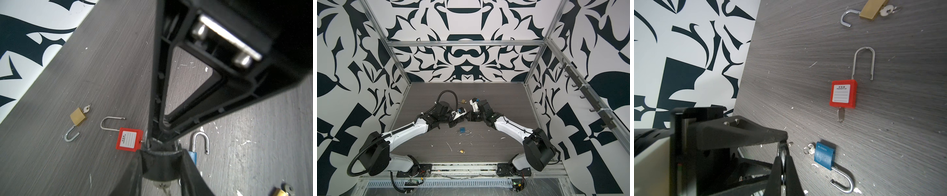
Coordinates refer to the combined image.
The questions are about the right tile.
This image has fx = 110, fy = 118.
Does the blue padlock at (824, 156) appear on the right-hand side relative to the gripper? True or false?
True.
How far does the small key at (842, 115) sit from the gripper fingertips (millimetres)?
157 mm.
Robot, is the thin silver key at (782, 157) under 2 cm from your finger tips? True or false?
True.
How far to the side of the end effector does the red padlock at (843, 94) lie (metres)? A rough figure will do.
Right by 0.11 m.
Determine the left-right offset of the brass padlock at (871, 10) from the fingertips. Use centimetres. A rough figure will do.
Right by 16 cm.
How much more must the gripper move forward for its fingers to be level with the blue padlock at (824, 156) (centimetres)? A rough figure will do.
8 cm.
